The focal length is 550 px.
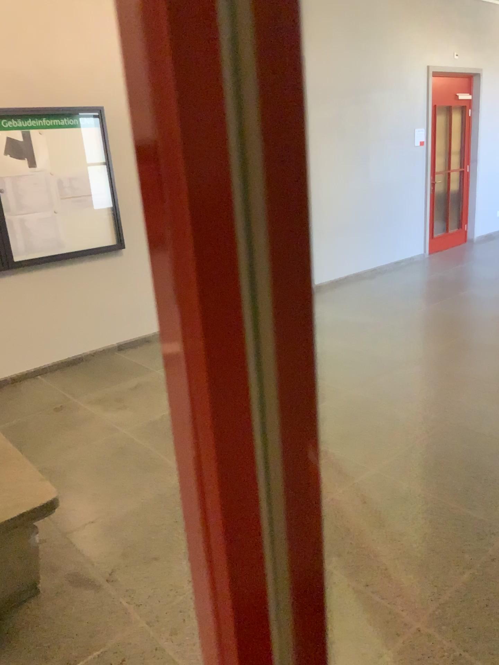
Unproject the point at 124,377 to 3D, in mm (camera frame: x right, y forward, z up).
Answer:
(-951, 4254, -396)

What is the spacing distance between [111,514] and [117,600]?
21.8 inches

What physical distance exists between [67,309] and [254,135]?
14.9ft

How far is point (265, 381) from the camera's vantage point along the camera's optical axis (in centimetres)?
26

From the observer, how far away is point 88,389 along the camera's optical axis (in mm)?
4051

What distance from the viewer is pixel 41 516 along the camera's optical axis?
6.57 feet

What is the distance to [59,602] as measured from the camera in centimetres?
208

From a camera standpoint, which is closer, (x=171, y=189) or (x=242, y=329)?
(x=242, y=329)

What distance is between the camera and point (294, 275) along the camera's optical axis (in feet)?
0.76

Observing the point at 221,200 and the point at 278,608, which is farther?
the point at 278,608

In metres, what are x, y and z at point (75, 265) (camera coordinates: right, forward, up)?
(-1.40, 4.48, 0.49)

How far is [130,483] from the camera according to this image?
283cm

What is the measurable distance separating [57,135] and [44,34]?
708mm

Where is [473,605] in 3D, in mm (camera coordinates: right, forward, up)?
(768, 1892, -959)

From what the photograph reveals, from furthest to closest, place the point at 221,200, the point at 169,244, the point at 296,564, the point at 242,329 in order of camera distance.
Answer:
the point at 169,244
the point at 296,564
the point at 242,329
the point at 221,200

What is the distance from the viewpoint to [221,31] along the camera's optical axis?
22 centimetres

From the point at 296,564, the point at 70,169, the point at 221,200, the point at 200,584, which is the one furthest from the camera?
the point at 70,169

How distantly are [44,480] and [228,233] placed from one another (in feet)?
7.15

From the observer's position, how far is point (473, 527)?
2.23 m

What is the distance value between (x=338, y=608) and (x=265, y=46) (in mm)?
1966

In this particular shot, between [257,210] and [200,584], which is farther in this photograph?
[200,584]

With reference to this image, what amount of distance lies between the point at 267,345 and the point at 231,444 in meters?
0.05

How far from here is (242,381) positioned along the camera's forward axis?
0.82 feet
